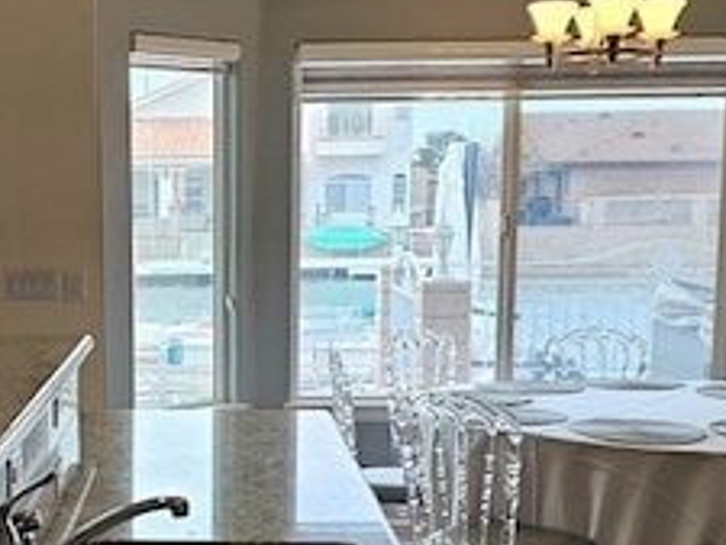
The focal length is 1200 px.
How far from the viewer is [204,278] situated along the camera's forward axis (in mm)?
5175

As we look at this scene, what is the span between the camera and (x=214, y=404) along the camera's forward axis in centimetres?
520

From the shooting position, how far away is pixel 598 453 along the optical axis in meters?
3.54

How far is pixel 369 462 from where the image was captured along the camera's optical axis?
5463 millimetres

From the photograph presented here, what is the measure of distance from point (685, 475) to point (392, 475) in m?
1.25

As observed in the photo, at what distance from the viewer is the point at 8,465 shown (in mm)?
1918

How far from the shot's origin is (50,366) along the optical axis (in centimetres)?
237

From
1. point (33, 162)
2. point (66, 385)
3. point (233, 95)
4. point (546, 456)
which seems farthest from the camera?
point (233, 95)

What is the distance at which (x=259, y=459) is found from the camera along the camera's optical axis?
8.60 ft

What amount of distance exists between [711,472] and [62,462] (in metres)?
1.85

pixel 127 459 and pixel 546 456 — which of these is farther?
pixel 546 456

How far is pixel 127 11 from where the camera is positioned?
464cm

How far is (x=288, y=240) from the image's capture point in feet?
17.5

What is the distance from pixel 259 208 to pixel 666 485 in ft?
7.74

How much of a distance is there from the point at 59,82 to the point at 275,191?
3.97 ft

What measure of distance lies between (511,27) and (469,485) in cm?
253

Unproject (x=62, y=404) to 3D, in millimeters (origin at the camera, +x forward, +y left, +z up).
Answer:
(2618, 668, -293)

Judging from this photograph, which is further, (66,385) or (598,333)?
(598,333)

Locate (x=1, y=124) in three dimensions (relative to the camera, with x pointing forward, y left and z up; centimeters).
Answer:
(439, 134, 56)

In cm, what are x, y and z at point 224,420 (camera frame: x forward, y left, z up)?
(311, 36, -39)

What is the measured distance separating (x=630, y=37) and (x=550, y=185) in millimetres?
1630

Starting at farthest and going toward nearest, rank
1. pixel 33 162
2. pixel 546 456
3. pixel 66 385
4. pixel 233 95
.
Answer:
pixel 233 95
pixel 33 162
pixel 546 456
pixel 66 385
